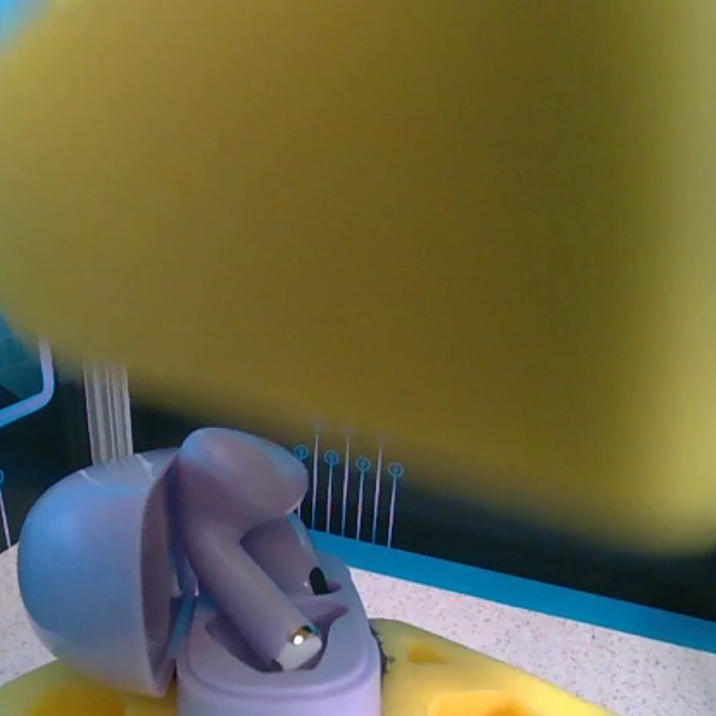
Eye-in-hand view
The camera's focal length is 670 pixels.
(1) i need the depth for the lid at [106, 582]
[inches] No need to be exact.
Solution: 2 inches
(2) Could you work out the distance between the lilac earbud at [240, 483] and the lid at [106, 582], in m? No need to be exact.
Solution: 0.02 metres
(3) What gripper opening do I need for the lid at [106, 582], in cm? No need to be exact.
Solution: 2 centimetres
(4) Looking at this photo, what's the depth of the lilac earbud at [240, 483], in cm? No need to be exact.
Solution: 7 centimetres
